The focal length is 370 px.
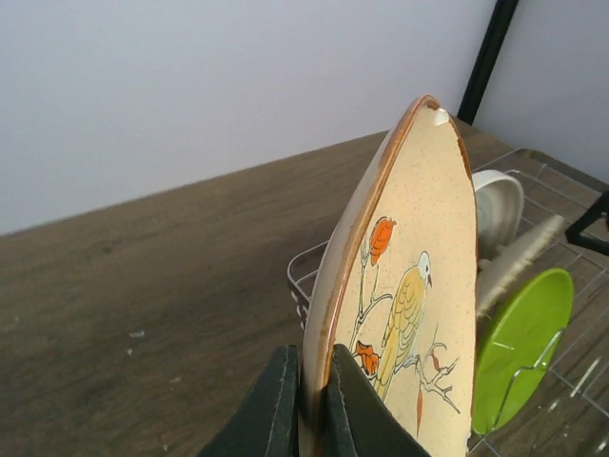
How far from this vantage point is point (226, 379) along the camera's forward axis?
35.8cm

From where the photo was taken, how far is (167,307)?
1.368 feet

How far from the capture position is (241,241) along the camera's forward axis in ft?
1.640

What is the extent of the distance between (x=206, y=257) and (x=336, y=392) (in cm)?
42.8

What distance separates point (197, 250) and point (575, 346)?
1.493 feet

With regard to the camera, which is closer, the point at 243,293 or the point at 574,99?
the point at 243,293

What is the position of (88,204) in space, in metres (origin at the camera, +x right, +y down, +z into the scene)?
(-0.311, -0.039, 0.522)

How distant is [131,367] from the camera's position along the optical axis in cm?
36.2

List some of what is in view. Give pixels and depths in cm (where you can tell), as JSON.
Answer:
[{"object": "lime green plate", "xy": [521, 343], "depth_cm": 28.6}, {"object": "cream plate", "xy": [497, 209], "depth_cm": 32.5}, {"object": "bird drawing", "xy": [419, 286], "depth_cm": 17.0}, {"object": "dish rack", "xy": [306, 272]}]

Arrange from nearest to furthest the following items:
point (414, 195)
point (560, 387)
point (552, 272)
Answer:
point (414, 195), point (552, 272), point (560, 387)

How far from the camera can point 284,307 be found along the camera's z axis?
0.425 m

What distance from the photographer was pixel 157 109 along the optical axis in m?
0.490

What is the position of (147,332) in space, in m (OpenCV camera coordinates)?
(-0.170, 0.107, 0.391)

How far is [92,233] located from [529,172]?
28.14 inches

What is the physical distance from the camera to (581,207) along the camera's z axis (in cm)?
59.5

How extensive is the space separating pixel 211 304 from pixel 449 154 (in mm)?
327

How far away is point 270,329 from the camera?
401mm

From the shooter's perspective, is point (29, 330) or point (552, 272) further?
point (29, 330)
